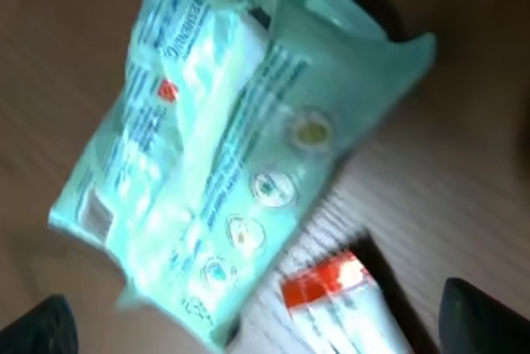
[INFO] the green packet seen at (x=227, y=171) horizontal offset from tool tip: left: 0.2 inches
[INFO] the green packet seen at (x=227, y=171) approach-axis distance ahead of gripper: 1.8 inches
[INFO] the green packet seen at (x=227, y=171) vertical alignment error from the tool axis, hand camera: up: 0.5 inches
